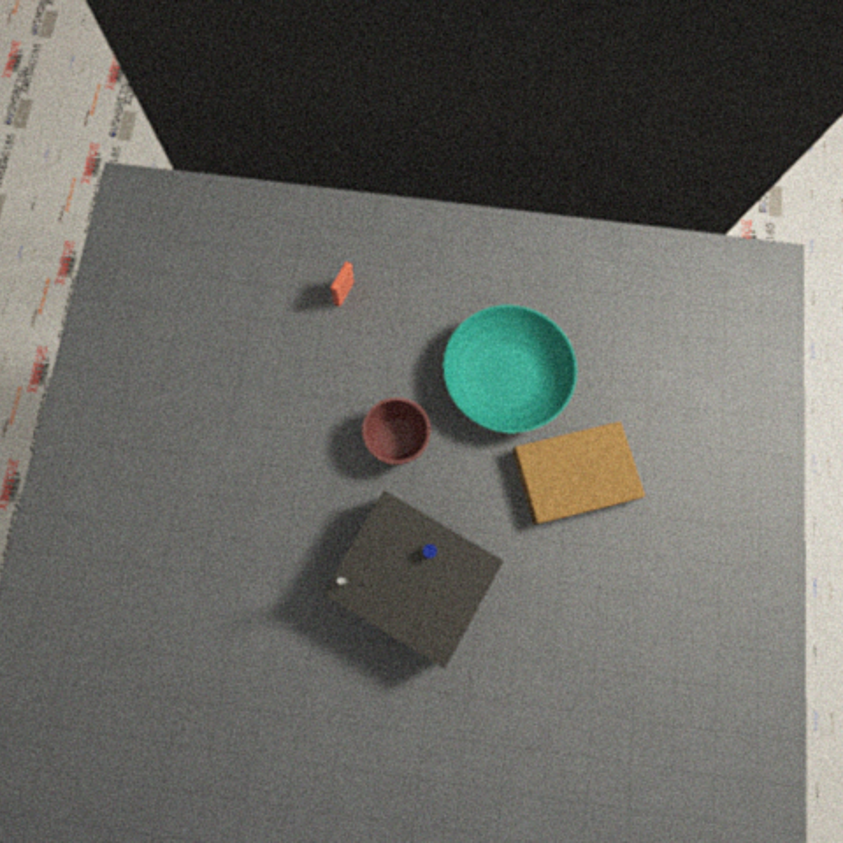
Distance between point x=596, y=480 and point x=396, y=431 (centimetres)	26.3
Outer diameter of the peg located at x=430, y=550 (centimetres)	1.5
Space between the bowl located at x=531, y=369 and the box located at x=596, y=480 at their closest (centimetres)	1.8
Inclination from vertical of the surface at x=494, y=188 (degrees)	0
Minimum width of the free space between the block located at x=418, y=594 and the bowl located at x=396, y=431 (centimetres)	3.7
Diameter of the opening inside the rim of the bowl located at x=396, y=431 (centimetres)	7.8
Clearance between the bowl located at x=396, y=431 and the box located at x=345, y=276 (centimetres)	15.7
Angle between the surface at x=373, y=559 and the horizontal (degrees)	0
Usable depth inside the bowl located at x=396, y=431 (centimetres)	4.3
